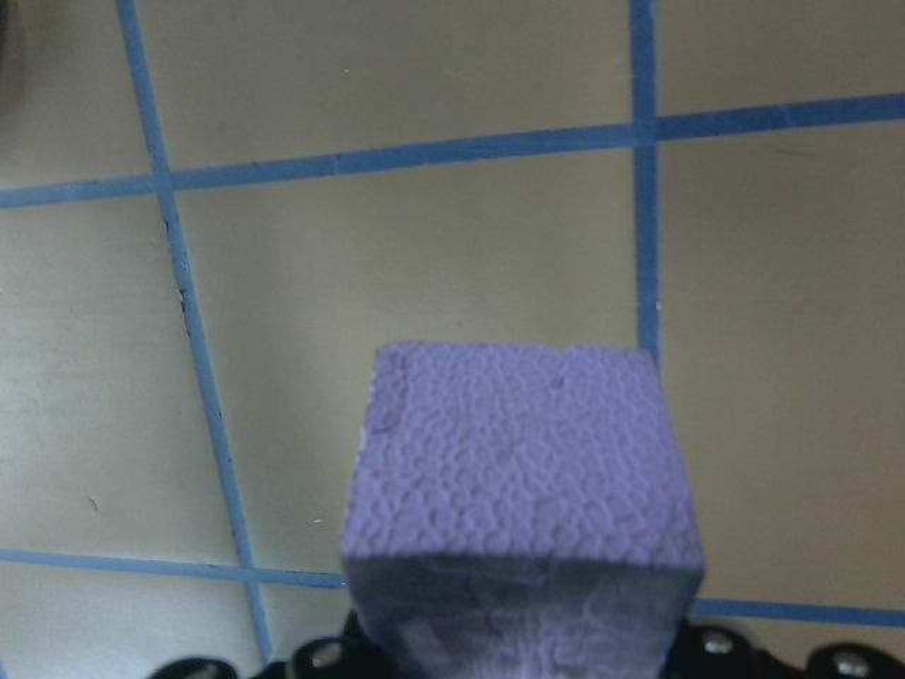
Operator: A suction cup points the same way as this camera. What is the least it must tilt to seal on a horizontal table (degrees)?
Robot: 23°
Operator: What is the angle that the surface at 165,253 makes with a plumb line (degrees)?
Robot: 90°
